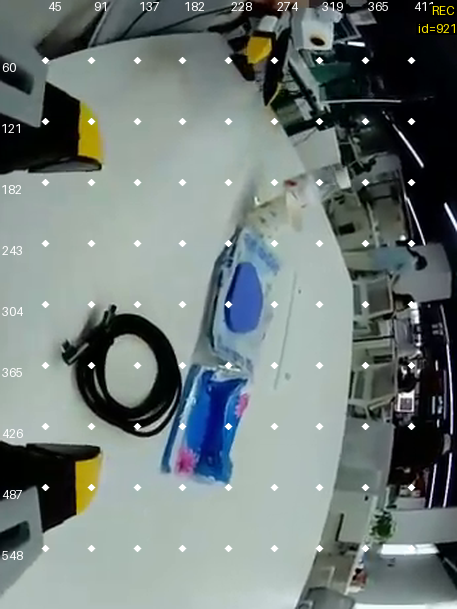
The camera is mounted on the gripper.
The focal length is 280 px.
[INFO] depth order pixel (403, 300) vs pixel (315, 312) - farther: Pixel (403, 300).
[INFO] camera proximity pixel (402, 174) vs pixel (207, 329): Pixel (207, 329).
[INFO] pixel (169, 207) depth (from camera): 307mm.
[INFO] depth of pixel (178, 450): 263mm.
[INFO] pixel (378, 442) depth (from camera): 1261mm.
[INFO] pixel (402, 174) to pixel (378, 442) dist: 5307mm.
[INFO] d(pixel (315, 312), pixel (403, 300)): 2736mm.
